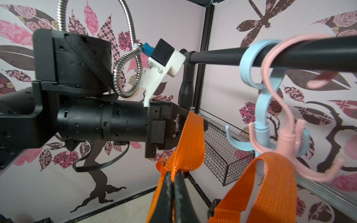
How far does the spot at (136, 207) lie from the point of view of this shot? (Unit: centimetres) 63.9
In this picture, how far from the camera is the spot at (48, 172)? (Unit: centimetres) 52.0
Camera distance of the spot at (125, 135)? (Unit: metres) 0.174
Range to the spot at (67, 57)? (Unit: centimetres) 14.0
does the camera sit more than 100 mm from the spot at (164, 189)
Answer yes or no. no
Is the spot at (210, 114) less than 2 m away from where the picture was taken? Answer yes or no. yes
